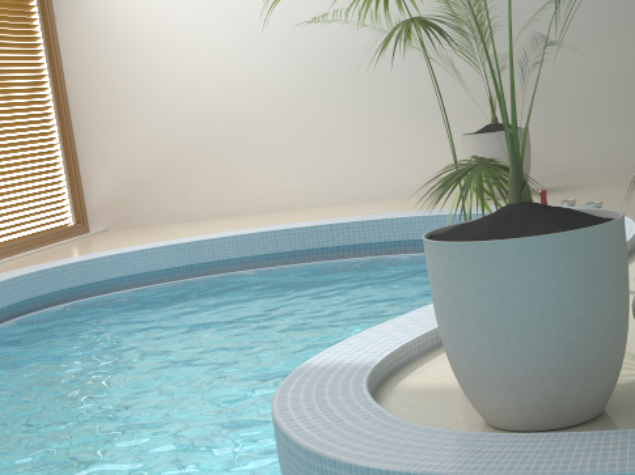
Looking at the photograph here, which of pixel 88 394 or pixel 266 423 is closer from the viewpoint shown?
pixel 266 423

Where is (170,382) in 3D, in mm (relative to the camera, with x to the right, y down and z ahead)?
(-782, 780, 6299)

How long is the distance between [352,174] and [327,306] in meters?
4.67

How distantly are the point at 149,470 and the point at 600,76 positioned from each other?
812 cm

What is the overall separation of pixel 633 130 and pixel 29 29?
22.0 ft

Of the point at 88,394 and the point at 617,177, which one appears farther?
the point at 617,177

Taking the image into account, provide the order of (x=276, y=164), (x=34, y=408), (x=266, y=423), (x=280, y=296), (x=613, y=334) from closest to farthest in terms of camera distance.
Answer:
1. (x=613, y=334)
2. (x=266, y=423)
3. (x=34, y=408)
4. (x=280, y=296)
5. (x=276, y=164)

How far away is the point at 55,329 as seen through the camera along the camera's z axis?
8.60 meters

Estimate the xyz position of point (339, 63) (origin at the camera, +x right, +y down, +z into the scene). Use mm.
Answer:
(241, -1844, 12321)

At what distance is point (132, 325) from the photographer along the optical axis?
831cm

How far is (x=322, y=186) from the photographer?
1257 centimetres

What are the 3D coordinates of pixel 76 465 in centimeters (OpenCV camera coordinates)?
(-101, 96, 499)

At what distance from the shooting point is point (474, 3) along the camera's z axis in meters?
10.4

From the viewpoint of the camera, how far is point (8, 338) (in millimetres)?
8495

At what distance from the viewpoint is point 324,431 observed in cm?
373

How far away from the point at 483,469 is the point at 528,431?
583 mm

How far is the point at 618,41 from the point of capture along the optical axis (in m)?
11.5

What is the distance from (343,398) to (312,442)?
50 cm

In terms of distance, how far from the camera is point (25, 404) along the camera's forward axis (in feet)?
20.6

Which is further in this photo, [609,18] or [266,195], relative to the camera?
[266,195]

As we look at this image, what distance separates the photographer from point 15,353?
782cm

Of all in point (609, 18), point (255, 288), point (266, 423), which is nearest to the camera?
point (266, 423)

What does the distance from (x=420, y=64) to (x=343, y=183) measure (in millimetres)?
1522
